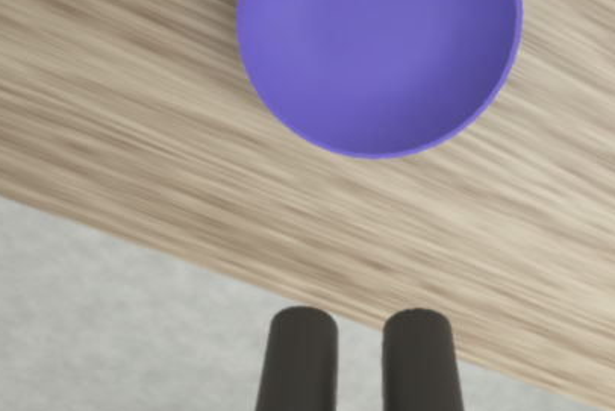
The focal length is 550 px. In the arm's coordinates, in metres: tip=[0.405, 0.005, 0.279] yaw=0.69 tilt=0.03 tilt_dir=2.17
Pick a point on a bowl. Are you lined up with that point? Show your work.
Bowl: pixel (379, 15)
Going straight down, the gripper lands at: (362, 29)
Gap right in the picture ~ 0.009 m
Gap up in the picture ~ 0.007 m
Picture right, in the arm's axes = (cos(yaw), sin(yaw)) = (cos(0.69), sin(0.69)) = (0.771, 0.637)
Picture up, in the arm's axes = (-sin(yaw), cos(yaw)) = (-0.637, 0.771)
Move = gap right * picture right + gap up * picture up = 0.009 * (0.771, 0.637) + 0.007 * (-0.637, 0.771) = (0.002, 0.011) m
New position = tip + move = (0.405, 0.005) + (0.002, 0.011) = (0.407, 0.016) m
Distance to move = sqrt(0.002**2 + 0.011**2) = 0.011 m
Lined up (within 0.02 m)? 0.011 < 0.02, so yes
